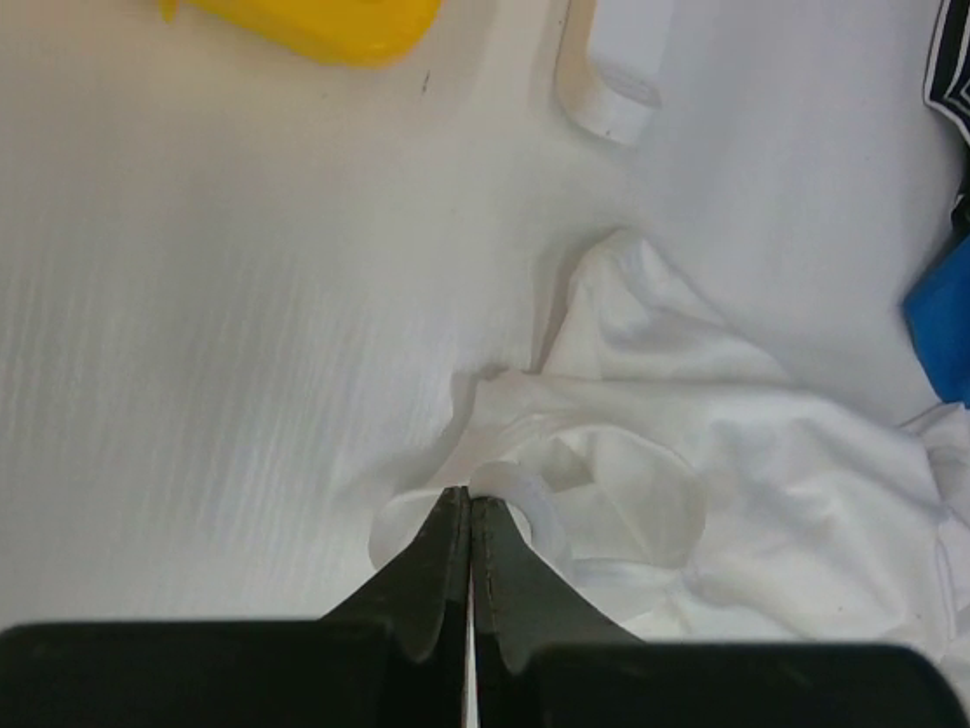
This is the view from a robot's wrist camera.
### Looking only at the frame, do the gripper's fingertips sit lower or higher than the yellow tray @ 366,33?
lower

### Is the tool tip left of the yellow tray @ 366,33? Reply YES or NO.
NO

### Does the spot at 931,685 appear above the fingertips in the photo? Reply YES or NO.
NO

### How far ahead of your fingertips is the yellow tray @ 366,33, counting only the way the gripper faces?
88 millimetres

